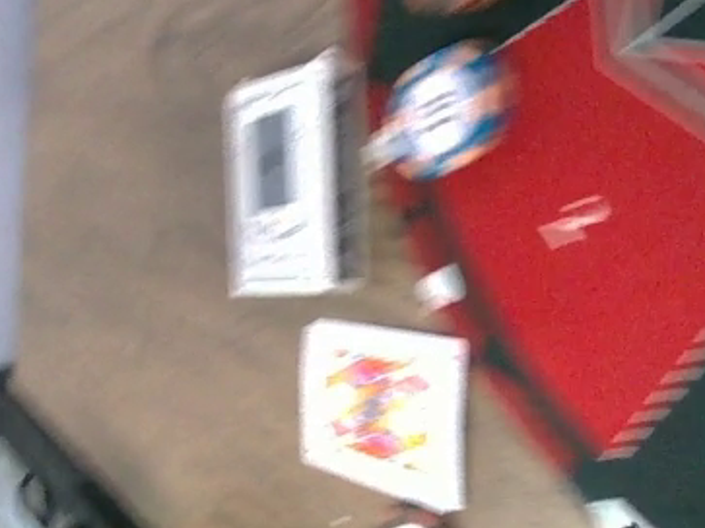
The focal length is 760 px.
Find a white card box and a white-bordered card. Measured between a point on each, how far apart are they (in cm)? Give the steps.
White card box: at (294, 132), depth ≈ 30.4 cm
White-bordered card: at (385, 391), depth ≈ 29.3 cm
Gap across the image ≈ 10.8 cm
Depth gap = 30.4 − 29.3 = 1.1 cm
Total distance = √(gap across the image² + depth gap²) = √(10.8² + 1.1²) = 10.9 cm
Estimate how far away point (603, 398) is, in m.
0.222
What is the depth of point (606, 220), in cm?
21.9
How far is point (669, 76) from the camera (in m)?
0.202
